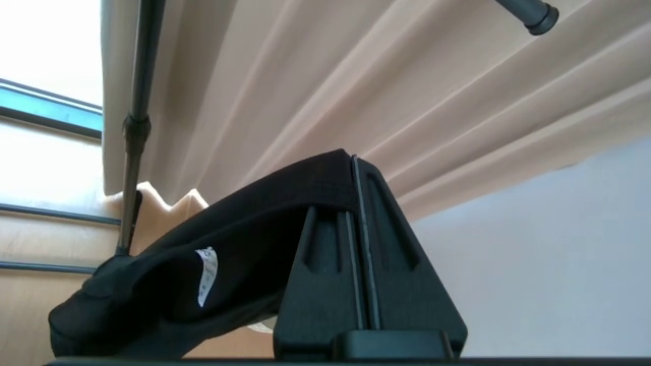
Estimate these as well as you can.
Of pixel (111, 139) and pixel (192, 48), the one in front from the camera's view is pixel (192, 48).
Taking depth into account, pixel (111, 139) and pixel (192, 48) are 39 centimeters apart.
